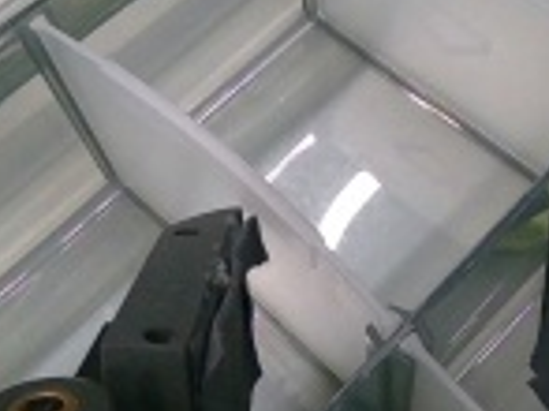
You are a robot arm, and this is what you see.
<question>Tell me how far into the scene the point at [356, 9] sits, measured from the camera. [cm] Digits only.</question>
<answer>14.3</answer>
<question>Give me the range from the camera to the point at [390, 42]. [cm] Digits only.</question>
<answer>14.3</answer>
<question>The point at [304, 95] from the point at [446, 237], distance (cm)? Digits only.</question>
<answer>3.8</answer>
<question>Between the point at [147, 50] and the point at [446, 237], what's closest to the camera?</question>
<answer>point at [446, 237]</answer>
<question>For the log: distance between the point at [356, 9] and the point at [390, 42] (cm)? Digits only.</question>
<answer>0.8</answer>
